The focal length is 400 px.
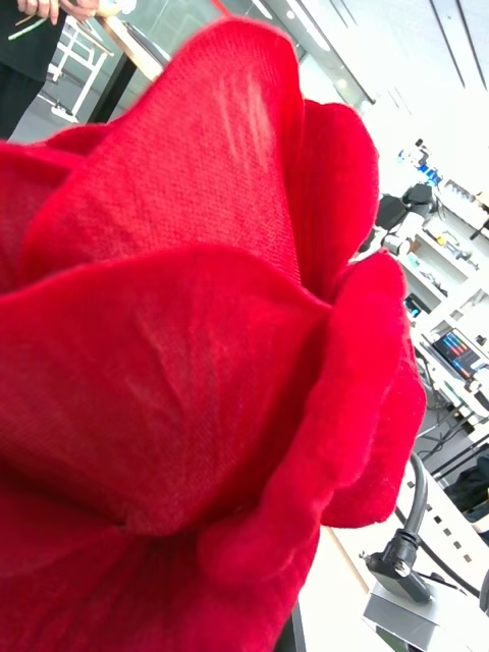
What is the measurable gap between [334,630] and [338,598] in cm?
4.9

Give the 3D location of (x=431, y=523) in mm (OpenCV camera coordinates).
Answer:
(366, 382, 767)

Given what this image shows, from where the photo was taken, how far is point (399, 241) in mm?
2141

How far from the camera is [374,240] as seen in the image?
2284 millimetres

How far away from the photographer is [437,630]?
13.7cm

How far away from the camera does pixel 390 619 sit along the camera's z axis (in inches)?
5.79

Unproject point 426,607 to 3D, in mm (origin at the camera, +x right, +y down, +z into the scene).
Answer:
(66, 101, 141)

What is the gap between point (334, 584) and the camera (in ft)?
1.858

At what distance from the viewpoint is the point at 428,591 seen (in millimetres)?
141

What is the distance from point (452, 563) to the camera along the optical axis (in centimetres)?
73.3

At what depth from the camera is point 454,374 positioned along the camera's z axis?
111.72 inches

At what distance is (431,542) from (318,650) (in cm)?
39.5

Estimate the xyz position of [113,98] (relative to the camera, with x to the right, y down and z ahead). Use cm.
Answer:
(-44.9, -79.7, 138.1)

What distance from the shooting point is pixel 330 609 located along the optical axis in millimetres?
528
